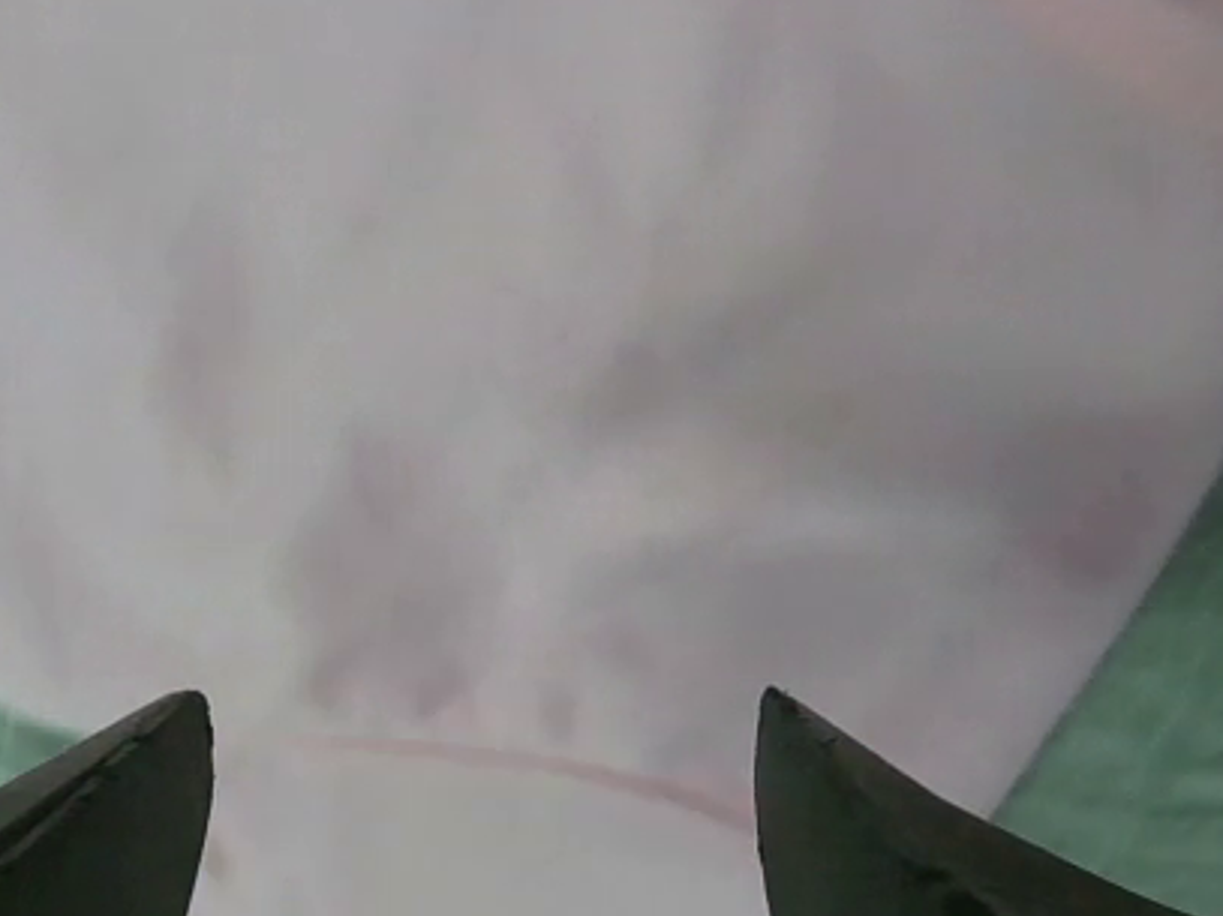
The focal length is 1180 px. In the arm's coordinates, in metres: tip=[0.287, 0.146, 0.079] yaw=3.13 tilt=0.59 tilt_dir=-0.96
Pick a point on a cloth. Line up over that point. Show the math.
Cloth: at (473, 319)
Where the gripper would land: (634, 540)
Offset right in the image: about -0.030 m
Offset up in the image: about 0.036 m
Image right, in the arm's axes = (cos(yaw), sin(yaw)) = (cos(3.13), sin(3.13)) = (-1.000, 0.012)
Image up, in the arm's axes = (-sin(yaw), cos(yaw)) = (-0.012, -1.000)
Move = offset right * image right + offset up * image up = -0.030 * (-1.000, 0.012) + 0.036 * (-0.012, -1.000) = (0.030, -0.036) m
Target = tip + move = (0.287, 0.146) + (0.030, -0.036) = (0.317, 0.110) m
Distance to move = sqrt(0.030^2 + (-0.036)^2) = 0.047 m
Lined up before the move (within 0.02 m)? 0.047 >= 0.02, so no
